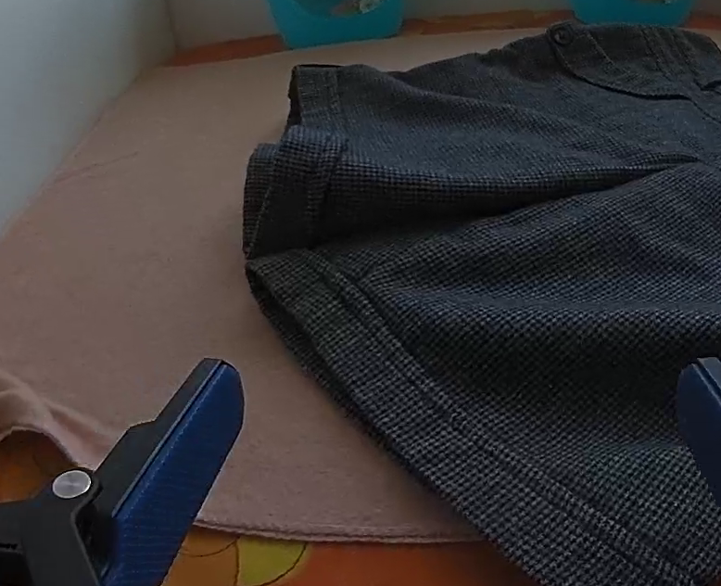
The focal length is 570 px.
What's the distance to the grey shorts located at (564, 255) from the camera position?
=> ~25.0 centimetres.
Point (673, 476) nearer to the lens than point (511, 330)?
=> Yes.
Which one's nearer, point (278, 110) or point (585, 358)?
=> Point (585, 358).
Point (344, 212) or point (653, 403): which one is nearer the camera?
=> Point (653, 403).
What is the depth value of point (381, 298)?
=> ~24.7 centimetres.
